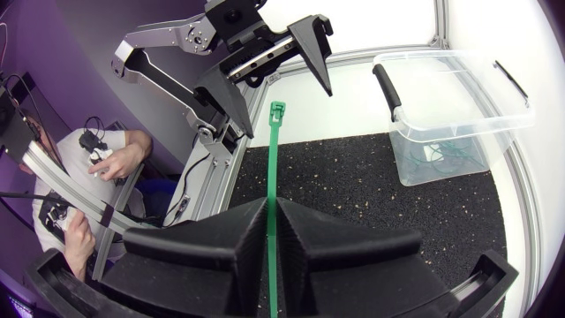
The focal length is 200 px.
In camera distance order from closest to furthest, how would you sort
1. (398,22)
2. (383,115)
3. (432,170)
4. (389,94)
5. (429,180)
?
(389,94)
(432,170)
(429,180)
(383,115)
(398,22)

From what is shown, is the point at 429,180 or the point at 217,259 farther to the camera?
the point at 429,180

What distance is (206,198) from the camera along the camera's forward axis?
0.442 metres

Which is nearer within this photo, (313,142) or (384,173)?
(384,173)

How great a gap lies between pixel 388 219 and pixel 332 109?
323 millimetres

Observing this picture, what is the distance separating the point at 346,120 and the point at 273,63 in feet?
1.075

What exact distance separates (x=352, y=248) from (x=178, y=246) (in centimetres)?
3.7

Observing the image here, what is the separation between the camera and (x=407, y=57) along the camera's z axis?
0.265 meters

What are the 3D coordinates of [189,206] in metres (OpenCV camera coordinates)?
(-0.228, 0.154, 0.492)

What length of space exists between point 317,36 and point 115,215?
1.123 feet

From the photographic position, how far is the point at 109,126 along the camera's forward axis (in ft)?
4.164

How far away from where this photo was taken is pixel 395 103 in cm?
20.5

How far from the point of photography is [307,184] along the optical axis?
15.58 inches

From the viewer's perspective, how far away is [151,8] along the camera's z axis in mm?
1073

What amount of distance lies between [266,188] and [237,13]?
13.51 inches

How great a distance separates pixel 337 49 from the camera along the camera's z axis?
2.088ft

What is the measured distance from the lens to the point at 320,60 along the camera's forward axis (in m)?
0.148

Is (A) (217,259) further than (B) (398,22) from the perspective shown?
No

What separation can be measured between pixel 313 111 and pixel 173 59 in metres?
1.394

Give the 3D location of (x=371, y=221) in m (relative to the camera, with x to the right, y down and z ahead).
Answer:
(0.165, 0.123, 0.297)

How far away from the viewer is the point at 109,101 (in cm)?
102.3

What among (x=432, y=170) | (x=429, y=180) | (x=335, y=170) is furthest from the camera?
(x=335, y=170)

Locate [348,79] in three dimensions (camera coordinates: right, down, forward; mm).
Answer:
(234, -221, 577)
